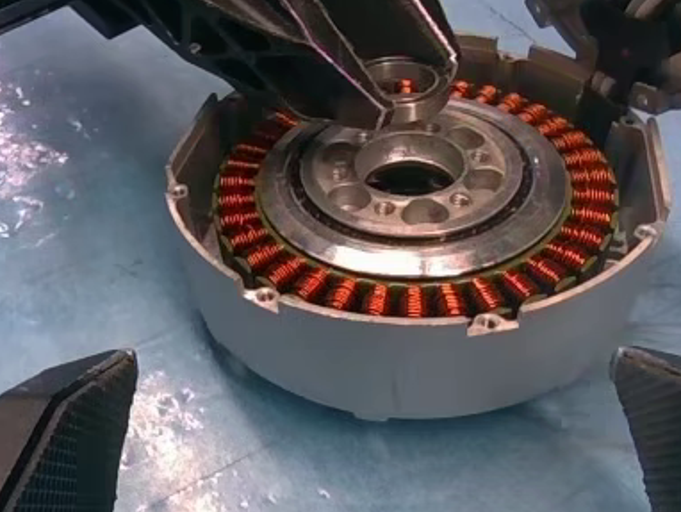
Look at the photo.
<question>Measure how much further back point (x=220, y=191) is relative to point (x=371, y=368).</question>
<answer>About 28 mm</answer>
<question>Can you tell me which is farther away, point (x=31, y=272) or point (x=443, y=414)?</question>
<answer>Point (x=31, y=272)</answer>
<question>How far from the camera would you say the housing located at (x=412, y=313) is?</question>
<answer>About 116 mm</answer>
